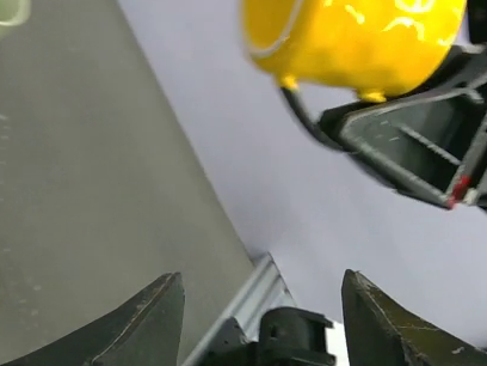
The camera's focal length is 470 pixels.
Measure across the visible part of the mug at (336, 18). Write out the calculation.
True span: about 10.6 cm
Edge pixels: (242, 18), (462, 18)
Span in pixels = 462 - 242 = 220 px
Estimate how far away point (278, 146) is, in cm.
75.7
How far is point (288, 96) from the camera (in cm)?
23.9
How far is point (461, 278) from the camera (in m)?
0.755
